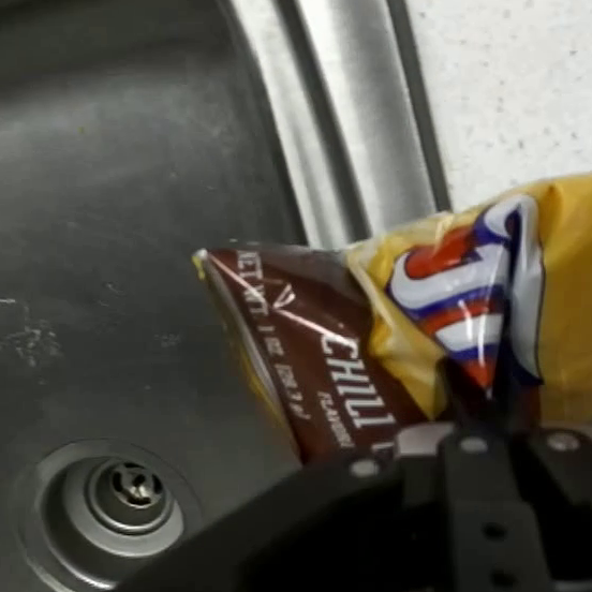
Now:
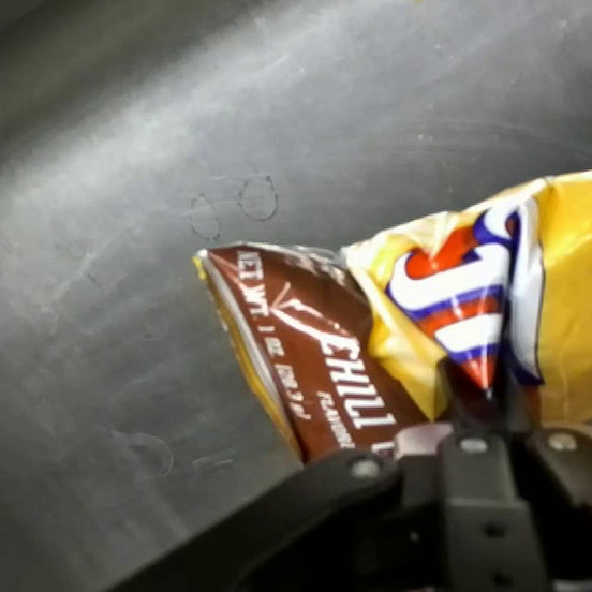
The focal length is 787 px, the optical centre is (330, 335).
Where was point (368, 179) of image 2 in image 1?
[21, 219]
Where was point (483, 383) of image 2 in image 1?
moved
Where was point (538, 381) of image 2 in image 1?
moved
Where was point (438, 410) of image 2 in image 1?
moved
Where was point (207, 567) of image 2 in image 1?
on the gripper
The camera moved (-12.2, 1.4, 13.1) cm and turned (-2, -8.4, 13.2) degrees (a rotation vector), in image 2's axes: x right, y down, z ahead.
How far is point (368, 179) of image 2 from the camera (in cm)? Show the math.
In image 1: (21, 219)
Lens distortion: small
Without the rotation = (21, 219) rotated by (2, 8.4, -13.2) degrees = (126, 255)
Parallax in x = 126 - 368 = -242 px
Pixels from centre = 126 - 330 = -204 px
Depth = (focal length * move right - pixels from centre * move ahead) / parallax = (787 * (-12.2) - (-204) * 13.1) / (-242) = (-9601.4 - (-2672.4)) / (-242) = -6929 / (-242) = 28.6 cm
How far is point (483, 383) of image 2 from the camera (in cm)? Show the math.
In image 1: it moved, so can't triangulate
Depth ~ 15.1 cm
